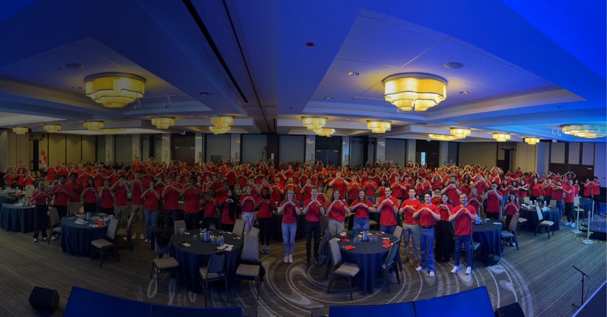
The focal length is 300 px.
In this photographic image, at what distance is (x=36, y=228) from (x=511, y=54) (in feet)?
36.5

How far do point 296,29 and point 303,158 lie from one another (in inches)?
822

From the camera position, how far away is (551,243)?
9297mm

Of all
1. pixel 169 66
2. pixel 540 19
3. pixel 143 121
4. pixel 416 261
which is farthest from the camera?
pixel 143 121

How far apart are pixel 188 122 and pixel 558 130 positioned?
1813 centimetres

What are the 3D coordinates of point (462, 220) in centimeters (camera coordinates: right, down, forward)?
(346, 134, 660)

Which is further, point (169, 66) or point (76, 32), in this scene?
point (169, 66)

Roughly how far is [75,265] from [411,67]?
803 centimetres

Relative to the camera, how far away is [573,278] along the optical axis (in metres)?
6.67

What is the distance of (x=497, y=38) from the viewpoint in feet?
8.71

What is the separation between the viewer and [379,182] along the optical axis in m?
15.2

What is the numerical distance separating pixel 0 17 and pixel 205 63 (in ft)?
7.93

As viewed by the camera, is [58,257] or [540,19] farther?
[58,257]

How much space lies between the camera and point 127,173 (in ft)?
53.6

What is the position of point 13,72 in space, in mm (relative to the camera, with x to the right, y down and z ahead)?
(-5367, -1602, 5625)

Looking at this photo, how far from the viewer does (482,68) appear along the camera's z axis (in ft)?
15.9

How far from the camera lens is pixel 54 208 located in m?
8.16

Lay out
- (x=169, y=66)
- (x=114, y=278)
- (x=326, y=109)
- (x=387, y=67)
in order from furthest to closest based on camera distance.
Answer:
(x=326, y=109)
(x=114, y=278)
(x=387, y=67)
(x=169, y=66)

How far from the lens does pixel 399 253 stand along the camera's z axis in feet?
22.3

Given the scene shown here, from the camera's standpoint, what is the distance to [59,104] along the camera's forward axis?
768 centimetres

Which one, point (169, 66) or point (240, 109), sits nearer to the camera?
point (169, 66)

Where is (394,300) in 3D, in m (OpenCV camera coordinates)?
(1.65, 2.56, 5.48)

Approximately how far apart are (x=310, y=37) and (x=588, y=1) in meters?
2.44
